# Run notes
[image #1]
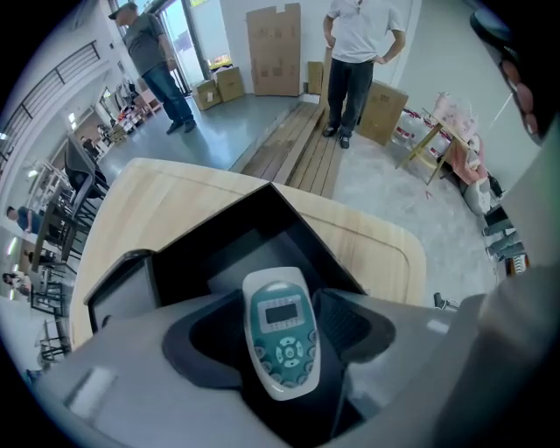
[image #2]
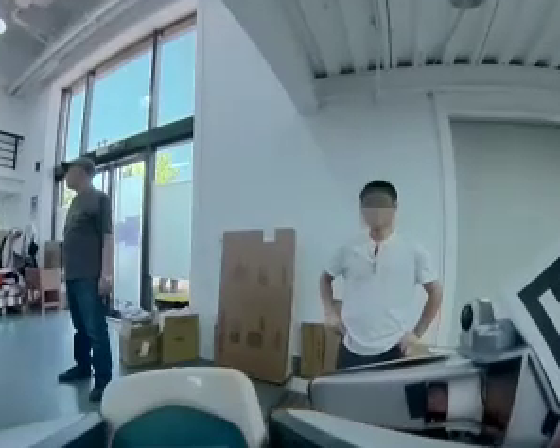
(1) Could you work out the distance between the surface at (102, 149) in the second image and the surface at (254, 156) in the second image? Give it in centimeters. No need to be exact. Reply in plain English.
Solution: The actual distance between the surface at (102, 149) in the second image and the surface at (254, 156) in the second image is close to 247 centimetres.
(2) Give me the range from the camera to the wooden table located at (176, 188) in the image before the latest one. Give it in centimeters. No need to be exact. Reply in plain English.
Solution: From where the picture was taken, the wooden table located at (176, 188) in the image before the latest one is about 18 centimetres away.
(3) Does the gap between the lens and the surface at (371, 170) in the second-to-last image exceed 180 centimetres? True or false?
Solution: false
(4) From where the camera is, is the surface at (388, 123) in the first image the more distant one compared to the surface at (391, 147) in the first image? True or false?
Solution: false
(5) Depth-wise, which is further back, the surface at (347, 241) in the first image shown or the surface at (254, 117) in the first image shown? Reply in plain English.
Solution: Of the surface at (347, 241) in the first image shown and the surface at (254, 117) in the first image shown, the one sitting further away is the surface at (254, 117) in the first image shown.
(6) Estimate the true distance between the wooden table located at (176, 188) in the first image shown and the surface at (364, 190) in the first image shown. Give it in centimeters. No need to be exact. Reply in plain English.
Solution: Straight-line distance, the wooden table located at (176, 188) in the first image shown to the surface at (364, 190) in the first image shown: 124 centimetres.
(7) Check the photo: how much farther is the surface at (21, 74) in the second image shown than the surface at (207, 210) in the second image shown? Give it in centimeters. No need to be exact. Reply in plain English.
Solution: The additional distance from the camera to the surface at (21, 74) in the second image shown, beyond the surface at (207, 210) in the second image shown, is 100 centimetres.
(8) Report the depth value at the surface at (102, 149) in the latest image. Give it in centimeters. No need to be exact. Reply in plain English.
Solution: The z-distance from the camera to the surface at (102, 149) in the latest image is 359 centimetres.
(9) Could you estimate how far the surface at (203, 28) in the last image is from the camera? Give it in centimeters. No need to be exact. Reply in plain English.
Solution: In camera coordinates, the surface at (203, 28) in the last image has a depth of 299 centimetres.
